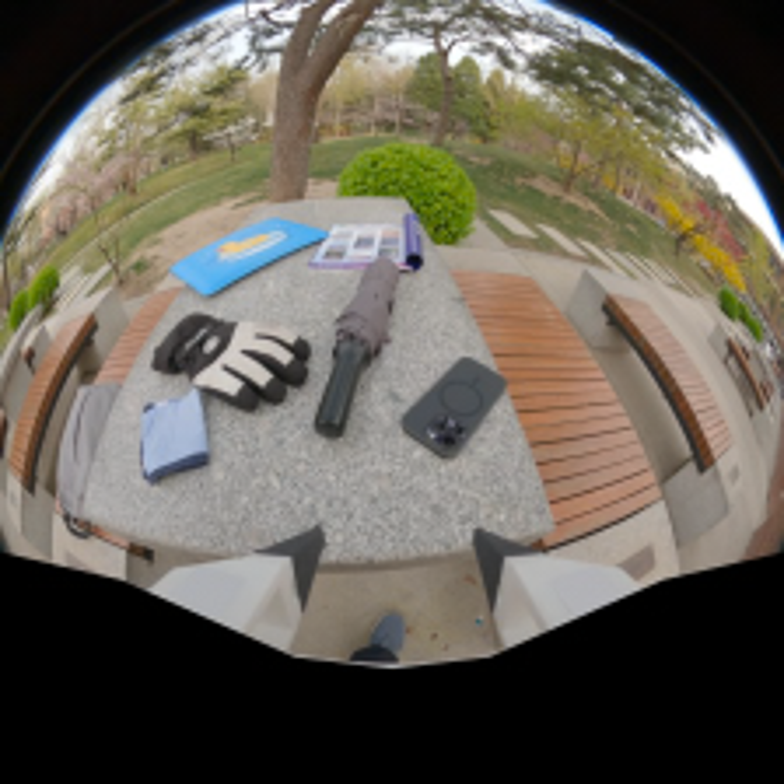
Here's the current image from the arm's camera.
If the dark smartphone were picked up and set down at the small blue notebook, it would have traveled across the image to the left.
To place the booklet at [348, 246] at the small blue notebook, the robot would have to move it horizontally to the left in the image.
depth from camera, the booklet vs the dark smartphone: farther
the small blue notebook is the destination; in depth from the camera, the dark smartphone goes farther
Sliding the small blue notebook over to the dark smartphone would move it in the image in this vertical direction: down.
